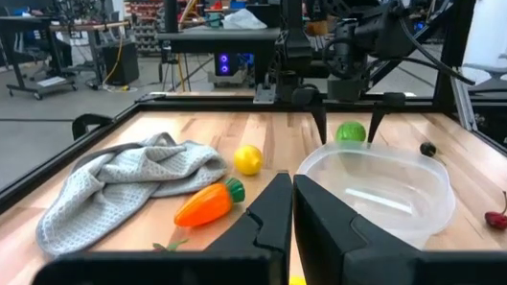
1. So between the grey cloth at 123,184 and the orange carrot, which one is the smaller item in reality?
a: the grey cloth b: the orange carrot
b
2. If you start at the yellow lemon and move toward the orange carrot in the picture, do you go down or up?
a: up b: down
b
3. Is the yellow lemon narrow enough to fit between fingers that open to 4 inches?
a: Yes b: No
a
4. which way does the grey cloth at 123,184 need to move to get to the yellow lemon? left or right?
a: right b: left
a
5. In the frame, is the orange carrot to the right or to the left of the grey cloth at 123,184?
a: left b: right
b
